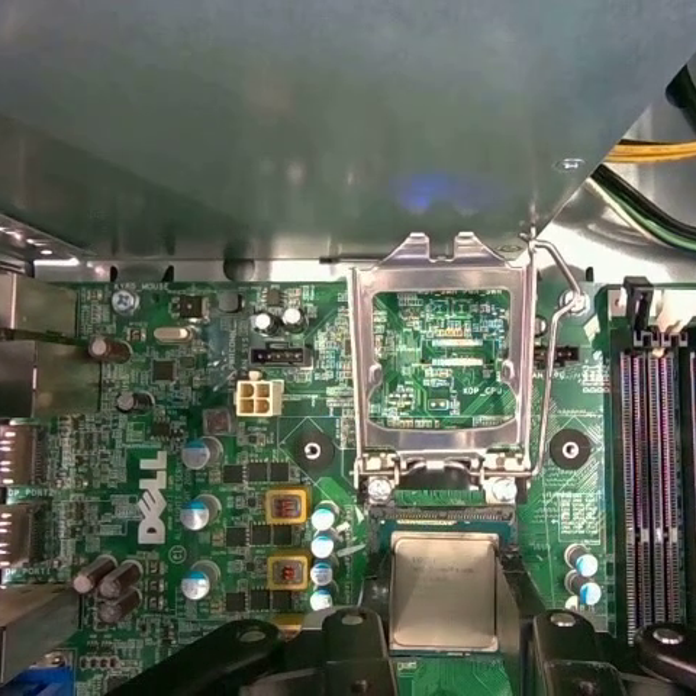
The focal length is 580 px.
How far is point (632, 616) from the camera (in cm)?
16.1
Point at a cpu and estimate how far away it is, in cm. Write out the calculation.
Position in the image: (444, 595)
Opposite edges: (444, 534), (444, 651)
Size in pixels = 651 − 534 = 117 px
Actual size ≈ 3.3 cm
Distance from the camera = focal length × actual size / size in pixels = 580 × 3.3 / 117 = 16.4 cm
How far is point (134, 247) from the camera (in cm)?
16.3
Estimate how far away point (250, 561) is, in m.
0.165
